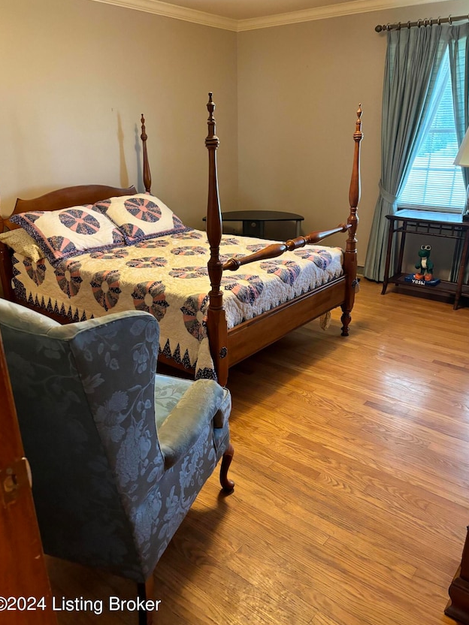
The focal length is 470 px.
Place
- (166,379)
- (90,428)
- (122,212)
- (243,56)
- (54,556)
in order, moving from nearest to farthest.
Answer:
(90,428) < (54,556) < (166,379) < (122,212) < (243,56)

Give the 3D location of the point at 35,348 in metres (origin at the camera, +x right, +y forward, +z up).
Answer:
(-0.42, 0.99, -0.08)

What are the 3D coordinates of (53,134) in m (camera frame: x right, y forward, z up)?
(-1.41, 3.64, 1.38)

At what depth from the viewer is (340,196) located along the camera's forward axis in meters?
4.78

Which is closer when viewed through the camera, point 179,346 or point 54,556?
point 54,556

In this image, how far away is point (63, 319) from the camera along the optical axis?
3.13 meters

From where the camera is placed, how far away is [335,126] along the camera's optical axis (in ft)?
15.2

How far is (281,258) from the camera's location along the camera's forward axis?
10.2 feet

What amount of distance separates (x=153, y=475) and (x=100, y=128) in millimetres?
3464

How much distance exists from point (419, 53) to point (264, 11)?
1558 millimetres

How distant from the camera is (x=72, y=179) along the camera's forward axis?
3852 mm

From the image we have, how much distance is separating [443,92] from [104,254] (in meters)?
3.13

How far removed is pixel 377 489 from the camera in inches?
77.8

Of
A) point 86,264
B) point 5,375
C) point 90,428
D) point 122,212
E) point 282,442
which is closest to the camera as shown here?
point 5,375

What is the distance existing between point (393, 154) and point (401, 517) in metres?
3.38

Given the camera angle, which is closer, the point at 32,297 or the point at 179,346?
the point at 179,346

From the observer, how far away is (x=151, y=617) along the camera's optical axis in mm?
1431

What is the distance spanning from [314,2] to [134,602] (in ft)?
15.3

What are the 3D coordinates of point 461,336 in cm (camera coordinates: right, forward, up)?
(168, 347, -17)

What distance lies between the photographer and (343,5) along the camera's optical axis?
13.9 feet

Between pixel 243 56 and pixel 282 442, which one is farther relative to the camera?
pixel 243 56

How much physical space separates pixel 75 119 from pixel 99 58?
0.55 metres

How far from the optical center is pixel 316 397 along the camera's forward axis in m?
2.68
